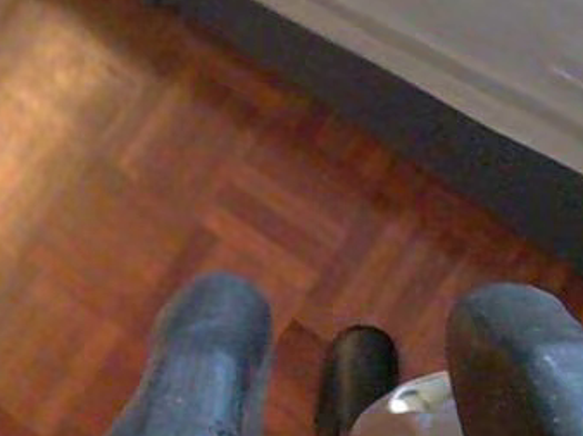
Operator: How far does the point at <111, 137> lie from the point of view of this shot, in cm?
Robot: about 70.5 centimeters
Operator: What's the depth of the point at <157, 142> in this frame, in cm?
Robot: about 70.4 centimeters
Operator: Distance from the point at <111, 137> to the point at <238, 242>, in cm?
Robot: about 16.5 centimeters
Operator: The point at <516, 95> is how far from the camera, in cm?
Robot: about 44.1 centimeters
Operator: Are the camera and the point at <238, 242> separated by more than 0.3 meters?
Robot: yep
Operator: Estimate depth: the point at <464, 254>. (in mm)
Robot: about 683 millimeters
